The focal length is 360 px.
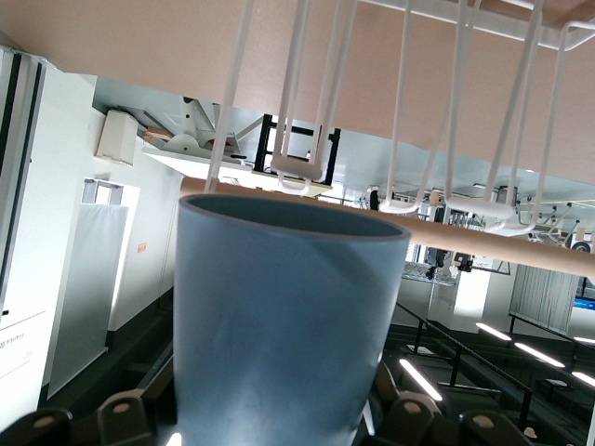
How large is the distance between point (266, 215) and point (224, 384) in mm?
71

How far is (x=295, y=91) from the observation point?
0.46 meters

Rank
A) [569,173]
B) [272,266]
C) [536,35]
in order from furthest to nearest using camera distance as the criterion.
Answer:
[569,173] → [536,35] → [272,266]

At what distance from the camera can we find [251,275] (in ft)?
0.32

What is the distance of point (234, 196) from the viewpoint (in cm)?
14.8

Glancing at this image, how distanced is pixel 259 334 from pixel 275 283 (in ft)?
0.05

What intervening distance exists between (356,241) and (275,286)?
2.5cm

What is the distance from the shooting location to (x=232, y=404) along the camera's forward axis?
107 millimetres

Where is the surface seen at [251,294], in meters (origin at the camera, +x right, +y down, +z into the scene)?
(-0.013, 0.018, 0.097)

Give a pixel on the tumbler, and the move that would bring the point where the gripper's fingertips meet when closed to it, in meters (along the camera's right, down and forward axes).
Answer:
[279,325], offset (0.005, -0.035, -0.066)

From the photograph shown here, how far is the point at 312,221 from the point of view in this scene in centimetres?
15.8

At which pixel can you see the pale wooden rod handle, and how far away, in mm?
[502, 247], 191 mm

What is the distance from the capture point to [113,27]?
0.39 metres

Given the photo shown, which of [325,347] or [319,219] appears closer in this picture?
[325,347]

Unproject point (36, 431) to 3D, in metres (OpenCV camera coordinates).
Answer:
(-0.072, 0.056, 0.097)

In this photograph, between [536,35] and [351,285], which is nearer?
[351,285]

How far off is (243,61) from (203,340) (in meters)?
0.39

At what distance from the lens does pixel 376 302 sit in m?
0.11

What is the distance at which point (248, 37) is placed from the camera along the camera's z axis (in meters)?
0.36
